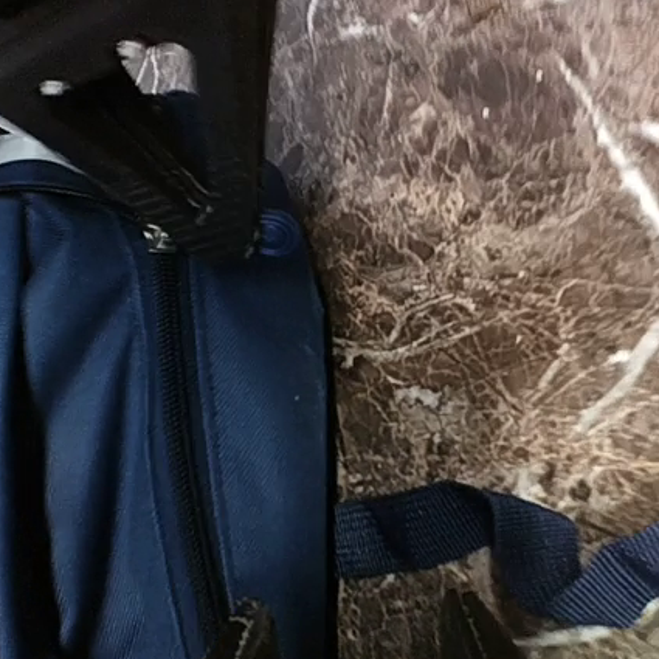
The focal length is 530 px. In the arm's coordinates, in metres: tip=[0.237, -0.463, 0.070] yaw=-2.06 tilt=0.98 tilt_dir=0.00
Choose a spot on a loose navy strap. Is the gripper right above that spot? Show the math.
Loose navy strap: at (540, 557)
Spot straight below the gripper: (470, 594)
Error right in the image ≈ 0.022 m
Error up in the image ≈ 0.010 m
Image right, in the arm's axes = (cos(yaw), sin(yaw)) = (cos(-2.06), sin(-2.06)) = (-0.470, -0.883)
Image up, in the arm's axes = (-sin(yaw), cos(yaw)) = (0.883, -0.470)
Move = error right · image right + error up · image up = 0.022 · (-0.470, -0.883) + 0.010 · (0.883, -0.470) = (-0.002, -0.024) m
Target = tip + move = (0.237, -0.463) + (-0.002, -0.024) = (0.235, -0.487) m
Distance to move = √((-0.002)² + (-0.024)²) = 0.024 m
Lined up (within 0.02 m)? 0.024 ≥ 0.02, so no
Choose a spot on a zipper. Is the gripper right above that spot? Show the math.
Zipper: at (168, 428)
Spot straight below the gripper: (470, 594)
Error right in the image ≈ -0.050 m
Error up in the image ≈ 0.043 m
Image right, in the arm's axes = (cos(yaw), sin(yaw)) = (cos(-2.06), sin(-2.06)) = (-0.470, -0.883)
Image up, in the arm's axes = (-sin(yaw), cos(yaw)) = (0.883, -0.470)
Move = error right · image right + error up · image up = -0.050 · (-0.470, -0.883) + 0.043 · (0.883, -0.470) = (0.061, 0.024) m
Target = tip + move = (0.237, -0.463) + (0.061, 0.024) = (0.298, -0.439) m
Distance to move = √(0.061² + 0.024²) = 0.066 m
Lined up (within 0.02 m)? 0.066 ≥ 0.02, so no
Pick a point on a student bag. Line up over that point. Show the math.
Student bag: at (67, 428)
Spot straight below the gripper: (470, 594)
Error right in the image ≈ -0.064 m
Error up in the image ≈ 0.040 m
Image right, in the arm's axes = (cos(yaw), sin(yaw)) = (cos(-2.06), sin(-2.06)) = (-0.470, -0.883)
Image up, in the arm's axes = (-sin(yaw), cos(yaw)) = (0.883, -0.470)
Move = error right · image right + error up · image up = -0.064 · (-0.470, -0.883) + 0.040 · (0.883, -0.470) = (0.065, 0.038) m
Target = tip + move = (0.237, -0.463) + (0.065, 0.038) = (0.302, -0.425) m
Distance to move = √(0.065² + 0.038²) = 0.075 m
Lined up before the move (within 0.02 m)? 0.075 ≥ 0.02, so no
